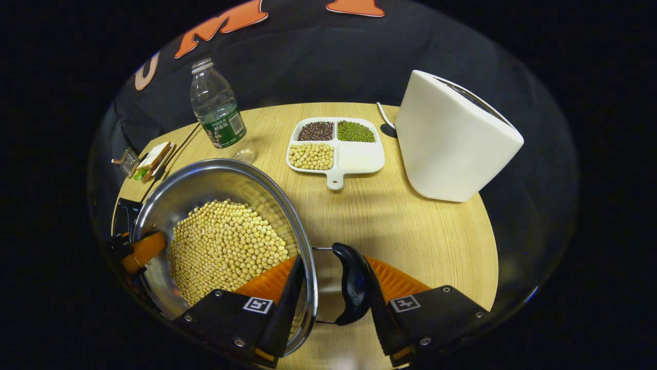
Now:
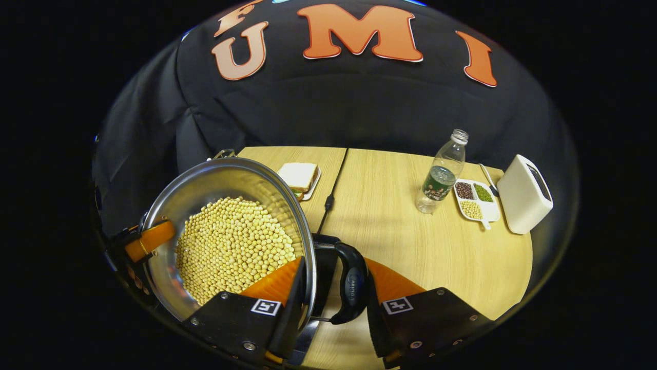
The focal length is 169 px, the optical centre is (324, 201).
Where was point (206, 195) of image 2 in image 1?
[192, 199]
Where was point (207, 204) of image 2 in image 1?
[194, 208]
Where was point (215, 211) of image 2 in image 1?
[203, 216]
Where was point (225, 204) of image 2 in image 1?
[212, 208]
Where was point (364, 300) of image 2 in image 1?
on the gripper
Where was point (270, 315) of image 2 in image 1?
on the gripper
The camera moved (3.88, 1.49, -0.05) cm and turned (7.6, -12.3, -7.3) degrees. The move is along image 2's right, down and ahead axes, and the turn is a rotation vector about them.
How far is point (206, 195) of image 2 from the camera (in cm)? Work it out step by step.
In image 1: (192, 199)
Lens distortion: too large to triangulate
Estimated depth ~ 20.6 cm
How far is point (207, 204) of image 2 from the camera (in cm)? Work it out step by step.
In image 1: (194, 208)
Lens distortion: too large to triangulate
Estimated depth ~ 21.1 cm
